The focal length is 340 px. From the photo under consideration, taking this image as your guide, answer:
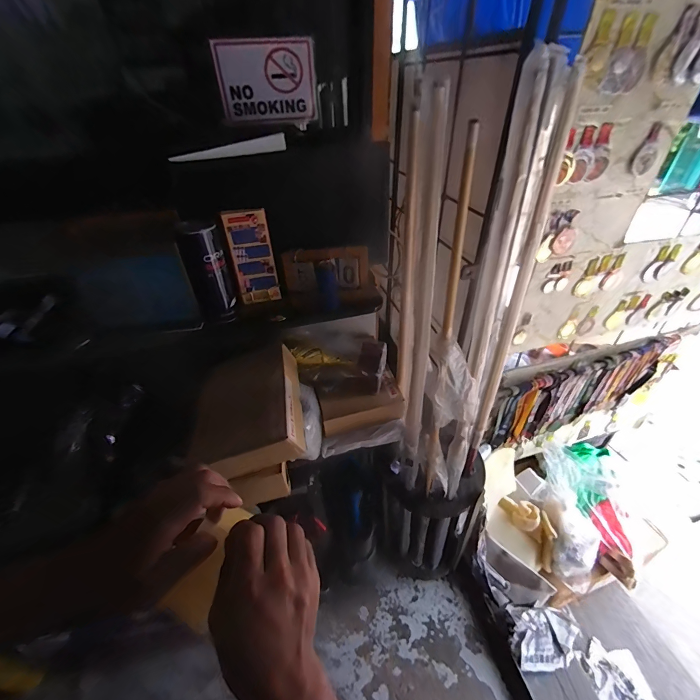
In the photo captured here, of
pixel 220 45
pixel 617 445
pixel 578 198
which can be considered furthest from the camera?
pixel 617 445

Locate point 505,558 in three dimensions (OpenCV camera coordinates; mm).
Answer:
(536, 721, 1160)

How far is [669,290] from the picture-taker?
1040 millimetres

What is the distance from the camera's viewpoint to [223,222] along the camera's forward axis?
2.187ft

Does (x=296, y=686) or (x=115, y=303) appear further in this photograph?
(x=115, y=303)

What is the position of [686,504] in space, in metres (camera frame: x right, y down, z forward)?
(1.873, 0.858, 1.874)

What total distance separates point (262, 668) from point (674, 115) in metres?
1.088

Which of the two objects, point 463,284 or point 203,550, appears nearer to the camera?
point 203,550

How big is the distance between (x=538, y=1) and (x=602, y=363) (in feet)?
3.297

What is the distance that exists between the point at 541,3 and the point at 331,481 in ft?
4.523

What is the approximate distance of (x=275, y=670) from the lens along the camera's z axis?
0.806 feet

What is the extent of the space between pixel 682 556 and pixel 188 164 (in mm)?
2585

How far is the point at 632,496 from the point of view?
191.4 cm

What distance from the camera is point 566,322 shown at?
1011 mm

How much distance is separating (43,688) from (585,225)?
2008 mm

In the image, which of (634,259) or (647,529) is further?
(647,529)

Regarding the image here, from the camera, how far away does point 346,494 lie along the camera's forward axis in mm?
1318

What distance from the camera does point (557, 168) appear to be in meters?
0.489

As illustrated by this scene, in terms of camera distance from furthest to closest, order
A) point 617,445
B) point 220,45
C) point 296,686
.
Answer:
1. point 617,445
2. point 220,45
3. point 296,686

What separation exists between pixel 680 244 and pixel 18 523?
5.677 ft

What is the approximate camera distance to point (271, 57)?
25.11 inches

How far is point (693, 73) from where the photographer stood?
2.073ft

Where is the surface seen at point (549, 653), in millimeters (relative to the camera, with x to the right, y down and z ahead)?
(618, 939, 1041)
